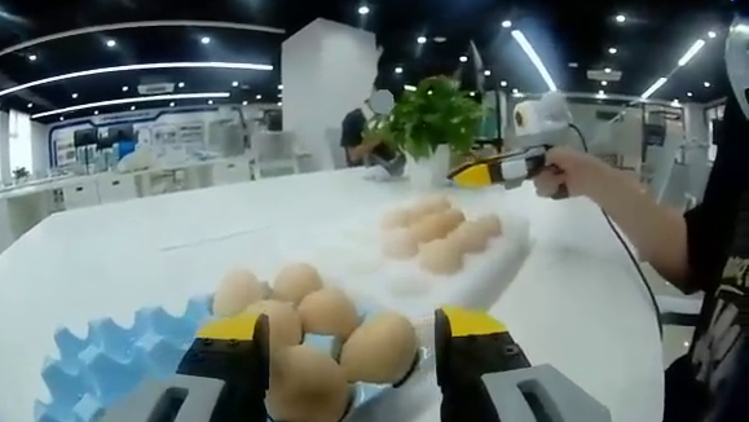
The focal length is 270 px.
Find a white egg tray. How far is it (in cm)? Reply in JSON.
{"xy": [344, 249], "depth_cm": 29.3}
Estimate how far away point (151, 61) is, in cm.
357.4
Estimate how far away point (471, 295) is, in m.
0.197
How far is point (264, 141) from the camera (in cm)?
285.7
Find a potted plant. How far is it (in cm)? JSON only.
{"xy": [431, 123], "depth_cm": 72.5}
